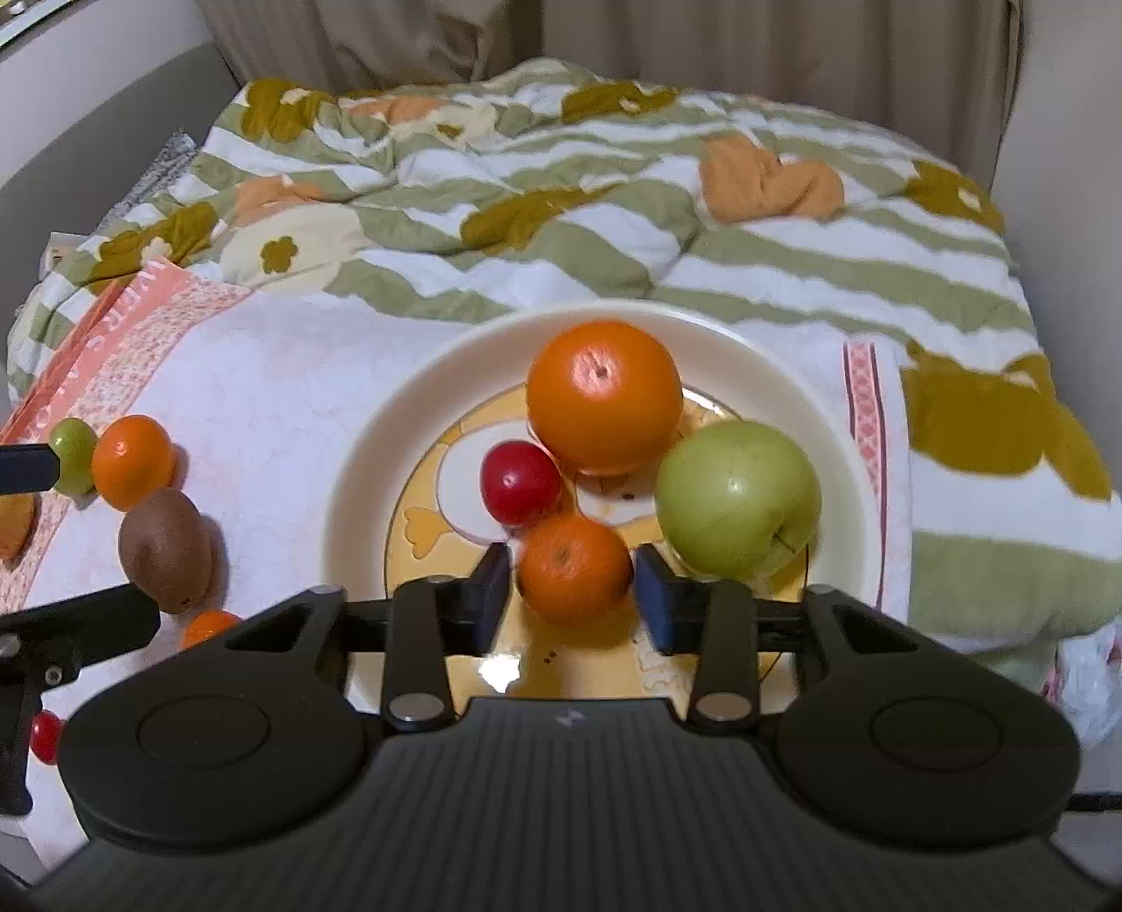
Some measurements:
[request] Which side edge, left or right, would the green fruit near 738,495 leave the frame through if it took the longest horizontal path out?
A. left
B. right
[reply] A
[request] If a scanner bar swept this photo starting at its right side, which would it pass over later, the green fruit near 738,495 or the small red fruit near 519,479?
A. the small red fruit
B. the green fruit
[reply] A
